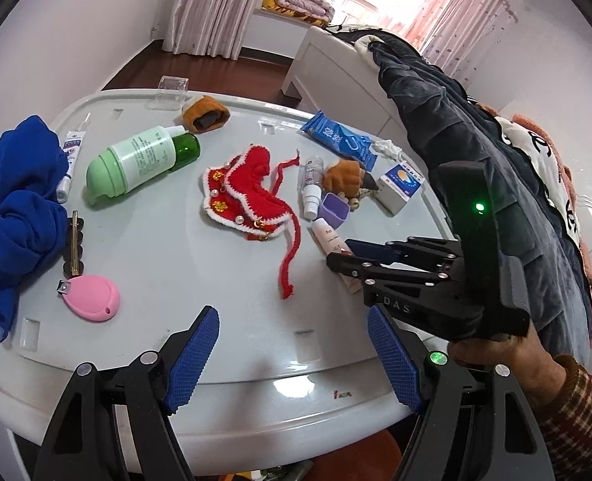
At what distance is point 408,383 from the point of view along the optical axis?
2.64 inches

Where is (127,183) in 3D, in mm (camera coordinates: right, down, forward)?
(-144, -50, 171)

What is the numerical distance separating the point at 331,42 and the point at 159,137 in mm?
1022

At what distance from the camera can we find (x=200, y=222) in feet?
0.675

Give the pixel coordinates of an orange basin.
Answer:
(333, 468)

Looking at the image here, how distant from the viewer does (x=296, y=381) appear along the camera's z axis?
0.159m

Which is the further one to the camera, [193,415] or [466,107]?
[466,107]

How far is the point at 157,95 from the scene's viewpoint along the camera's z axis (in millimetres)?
270

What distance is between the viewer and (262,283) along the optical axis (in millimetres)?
196

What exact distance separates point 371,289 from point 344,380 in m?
0.081

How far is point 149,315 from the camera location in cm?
14.5

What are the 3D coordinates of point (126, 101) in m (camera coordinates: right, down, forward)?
(-0.246, -0.206, 0.254)

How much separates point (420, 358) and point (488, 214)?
0.084 meters

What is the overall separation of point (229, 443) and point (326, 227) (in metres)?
0.206

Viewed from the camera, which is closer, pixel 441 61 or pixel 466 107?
pixel 466 107

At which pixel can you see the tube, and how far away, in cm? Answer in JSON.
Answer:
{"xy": [327, 234], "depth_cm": 23.9}

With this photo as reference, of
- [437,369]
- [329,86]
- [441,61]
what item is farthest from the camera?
[441,61]

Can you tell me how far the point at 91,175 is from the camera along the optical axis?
0.147 meters

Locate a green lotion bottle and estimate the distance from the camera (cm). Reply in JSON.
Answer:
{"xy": [141, 159], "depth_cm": 17.3}

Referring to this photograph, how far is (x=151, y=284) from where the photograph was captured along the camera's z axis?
0.519 feet

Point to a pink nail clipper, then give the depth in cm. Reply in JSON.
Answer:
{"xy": [92, 297], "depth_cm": 12.2}
